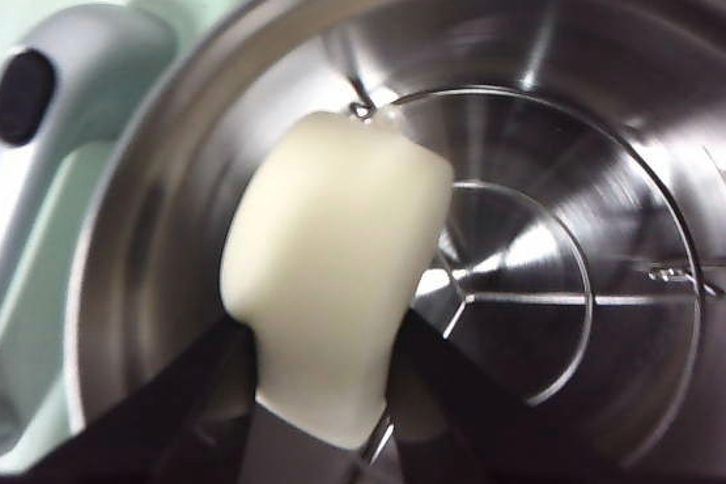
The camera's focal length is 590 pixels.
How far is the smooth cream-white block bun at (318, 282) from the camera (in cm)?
11.3
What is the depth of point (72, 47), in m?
0.138
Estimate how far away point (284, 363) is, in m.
0.106
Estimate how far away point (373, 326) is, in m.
0.100
